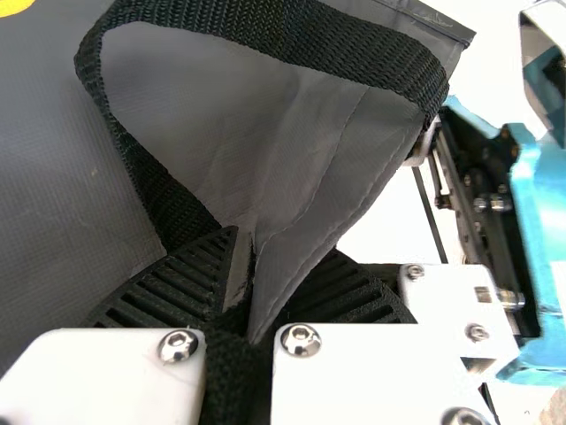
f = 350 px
camera to the surface at (x=511, y=22) distance pls
(A) 17.3 centimeters
(B) 41.1 centimeters
(C) 63.3 centimeters
(D) 26.7 centimeters
C

How far from the camera would you say the surface at (x=406, y=204) is?
(A) 26.1 centimeters
(B) 48.0 centimeters
(C) 88.4 centimeters
B

How far do you reckon the surface at (x=500, y=403) is from the surface at (x=363, y=237)?
(A) 18.5 centimeters
(B) 61.8 centimeters
(C) 33.8 centimeters
C

How far into the scene is the surface at (x=383, y=235), counting from the camera?
(A) 66.0 centimeters
(B) 98.5 centimeters
(C) 44.3 centimeters
C

